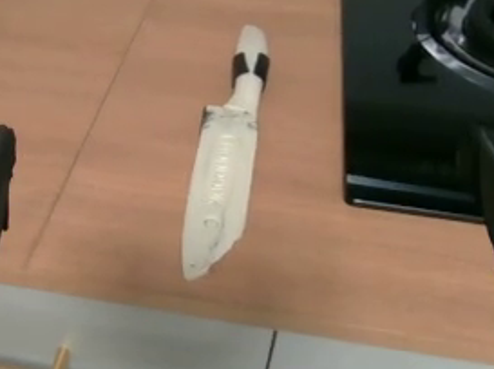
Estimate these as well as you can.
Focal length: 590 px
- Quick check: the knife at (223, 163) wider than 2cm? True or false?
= true
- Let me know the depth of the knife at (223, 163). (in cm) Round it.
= 40
